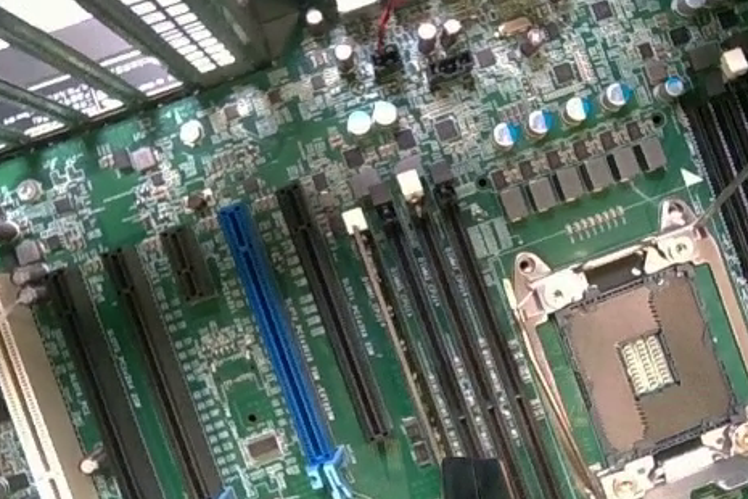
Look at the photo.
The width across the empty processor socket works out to 0.05 metres.
